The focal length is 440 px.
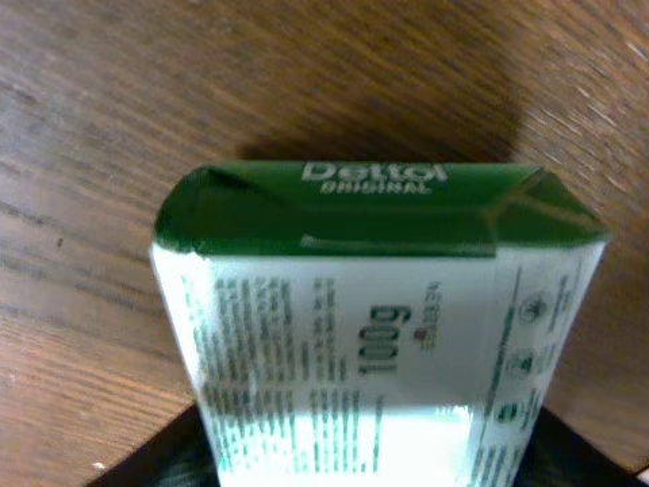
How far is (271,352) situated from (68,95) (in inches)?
1.94

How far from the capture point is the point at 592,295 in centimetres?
8.7

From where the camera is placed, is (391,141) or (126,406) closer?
(391,141)

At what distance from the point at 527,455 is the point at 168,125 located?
77 mm

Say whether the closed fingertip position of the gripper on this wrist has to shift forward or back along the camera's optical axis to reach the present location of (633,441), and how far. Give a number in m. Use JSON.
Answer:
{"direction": "forward", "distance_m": 0.017}

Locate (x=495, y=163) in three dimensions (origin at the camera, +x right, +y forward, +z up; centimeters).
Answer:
(3.0, 7.3, 1.4)

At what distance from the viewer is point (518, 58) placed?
2.58 inches

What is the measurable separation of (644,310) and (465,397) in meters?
0.059

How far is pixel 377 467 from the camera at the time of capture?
68 mm

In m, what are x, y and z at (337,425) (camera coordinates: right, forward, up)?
(0.002, 0.064, -0.026)

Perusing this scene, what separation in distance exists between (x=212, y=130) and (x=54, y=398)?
72mm

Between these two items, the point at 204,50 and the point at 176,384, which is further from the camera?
the point at 176,384

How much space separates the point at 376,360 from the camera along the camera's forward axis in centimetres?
5.7

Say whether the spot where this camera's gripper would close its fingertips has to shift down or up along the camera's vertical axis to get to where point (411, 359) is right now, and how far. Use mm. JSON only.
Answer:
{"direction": "up", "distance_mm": 19}

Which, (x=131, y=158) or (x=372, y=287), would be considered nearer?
(x=372, y=287)

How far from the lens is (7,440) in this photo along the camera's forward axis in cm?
10.7

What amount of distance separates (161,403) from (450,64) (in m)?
0.092

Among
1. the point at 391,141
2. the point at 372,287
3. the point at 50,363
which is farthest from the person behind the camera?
the point at 50,363

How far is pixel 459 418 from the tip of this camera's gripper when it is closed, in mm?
36

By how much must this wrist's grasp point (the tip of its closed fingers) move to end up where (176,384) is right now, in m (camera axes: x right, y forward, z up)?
(-0.041, 0.004, 0.003)

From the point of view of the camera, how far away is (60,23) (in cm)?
6.5

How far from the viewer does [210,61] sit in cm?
6.7

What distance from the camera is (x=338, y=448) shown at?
0.066m

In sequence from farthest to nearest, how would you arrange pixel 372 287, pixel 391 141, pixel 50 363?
pixel 50 363 > pixel 391 141 > pixel 372 287

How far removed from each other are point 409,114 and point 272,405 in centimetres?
4.9

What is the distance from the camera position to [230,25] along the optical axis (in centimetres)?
6.4

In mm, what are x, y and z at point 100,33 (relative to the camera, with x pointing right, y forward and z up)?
(-31, 65, 30)
